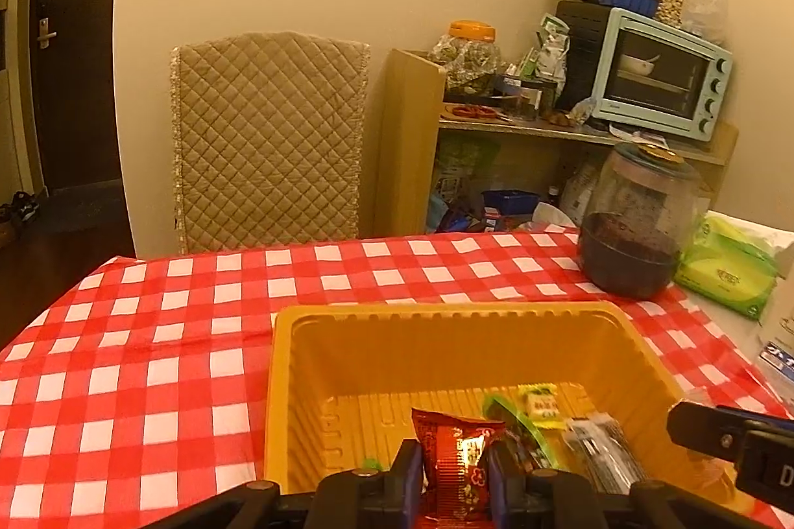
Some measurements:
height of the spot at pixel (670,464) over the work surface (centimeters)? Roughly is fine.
It's 3 cm up.
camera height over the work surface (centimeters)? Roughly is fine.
It's 26 cm up.
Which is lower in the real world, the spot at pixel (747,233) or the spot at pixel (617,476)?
The spot at pixel (617,476) is lower.
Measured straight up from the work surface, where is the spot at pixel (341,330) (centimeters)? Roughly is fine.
It's 5 cm up.
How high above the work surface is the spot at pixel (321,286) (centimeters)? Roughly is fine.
Its height is 0 cm.
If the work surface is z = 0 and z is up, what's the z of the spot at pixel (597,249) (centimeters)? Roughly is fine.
Its height is 4 cm.
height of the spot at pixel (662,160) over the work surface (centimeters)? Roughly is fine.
It's 16 cm up.
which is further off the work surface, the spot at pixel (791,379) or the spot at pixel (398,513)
The spot at pixel (398,513) is higher.
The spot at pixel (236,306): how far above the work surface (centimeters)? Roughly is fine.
Its height is 0 cm.
